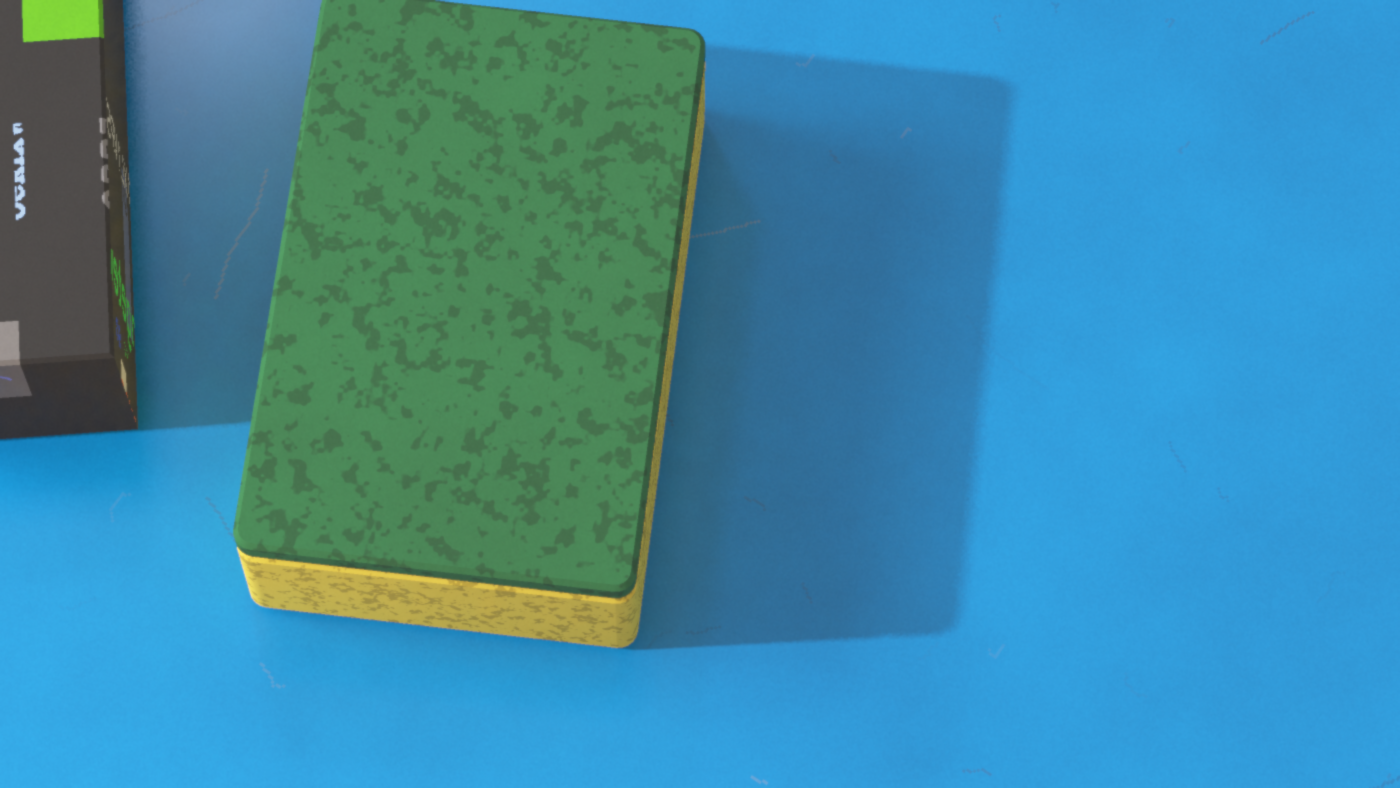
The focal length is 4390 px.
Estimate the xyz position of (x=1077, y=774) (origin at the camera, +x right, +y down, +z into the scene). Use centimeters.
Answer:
(7.1, 7.1, 82.3)

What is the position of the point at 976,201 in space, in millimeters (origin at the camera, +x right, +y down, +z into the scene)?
(55, -38, 865)

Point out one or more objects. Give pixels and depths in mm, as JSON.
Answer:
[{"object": "sponge", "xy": [474, 320], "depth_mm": 816}]

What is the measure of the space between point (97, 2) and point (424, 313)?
89 mm

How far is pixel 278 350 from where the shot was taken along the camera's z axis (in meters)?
0.81

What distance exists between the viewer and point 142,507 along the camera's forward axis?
33.13 inches

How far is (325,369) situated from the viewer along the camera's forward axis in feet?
2.67

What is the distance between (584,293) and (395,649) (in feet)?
0.25

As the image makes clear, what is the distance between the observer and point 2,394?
2.702ft

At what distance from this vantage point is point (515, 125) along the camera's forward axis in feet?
2.72

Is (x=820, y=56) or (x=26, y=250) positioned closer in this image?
(x=26, y=250)

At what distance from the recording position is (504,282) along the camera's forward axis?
819 mm

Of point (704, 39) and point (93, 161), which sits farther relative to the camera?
point (704, 39)

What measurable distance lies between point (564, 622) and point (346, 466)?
51mm

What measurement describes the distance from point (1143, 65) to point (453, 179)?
14.6 centimetres

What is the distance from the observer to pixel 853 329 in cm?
85.5

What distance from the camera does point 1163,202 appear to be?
2.838 ft
